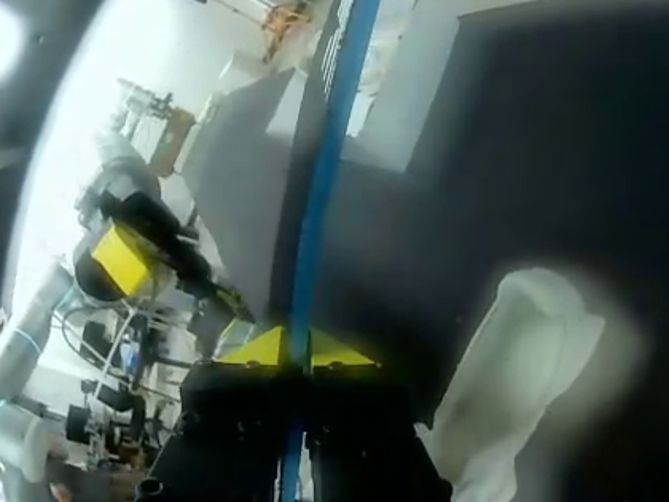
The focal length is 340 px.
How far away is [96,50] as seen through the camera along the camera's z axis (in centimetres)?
292.2

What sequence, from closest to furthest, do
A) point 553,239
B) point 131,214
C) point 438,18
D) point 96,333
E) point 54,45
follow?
point 131,214 → point 553,239 → point 438,18 → point 54,45 → point 96,333

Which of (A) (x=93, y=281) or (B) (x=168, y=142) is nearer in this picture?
(A) (x=93, y=281)

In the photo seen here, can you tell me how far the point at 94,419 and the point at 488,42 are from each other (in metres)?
5.09

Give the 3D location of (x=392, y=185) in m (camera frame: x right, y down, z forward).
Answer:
(0.086, -0.094, 0.482)

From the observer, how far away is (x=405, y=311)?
15.81 inches

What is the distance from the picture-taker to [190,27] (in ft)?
11.44

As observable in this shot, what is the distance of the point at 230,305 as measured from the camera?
0.28 meters

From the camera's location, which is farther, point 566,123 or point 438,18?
point 438,18

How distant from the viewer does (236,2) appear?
3645 mm

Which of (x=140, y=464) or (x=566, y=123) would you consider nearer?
(x=566, y=123)

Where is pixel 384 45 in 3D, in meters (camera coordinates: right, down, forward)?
(0.083, -0.305, 0.435)

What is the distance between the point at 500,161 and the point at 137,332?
2314 mm

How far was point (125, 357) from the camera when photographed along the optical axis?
177.9cm

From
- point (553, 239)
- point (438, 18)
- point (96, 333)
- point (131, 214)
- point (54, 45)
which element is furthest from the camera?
point (96, 333)

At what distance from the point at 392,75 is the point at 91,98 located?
4.45 m

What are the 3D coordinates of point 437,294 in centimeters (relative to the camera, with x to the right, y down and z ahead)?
(11.7, 5.1, 37.1)

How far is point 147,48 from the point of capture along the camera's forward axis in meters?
3.30

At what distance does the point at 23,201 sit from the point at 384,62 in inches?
189.17

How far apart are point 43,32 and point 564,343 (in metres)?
5.18

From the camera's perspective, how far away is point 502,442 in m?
0.17

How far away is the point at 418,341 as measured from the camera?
1.220 feet

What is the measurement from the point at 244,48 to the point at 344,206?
4.57 metres
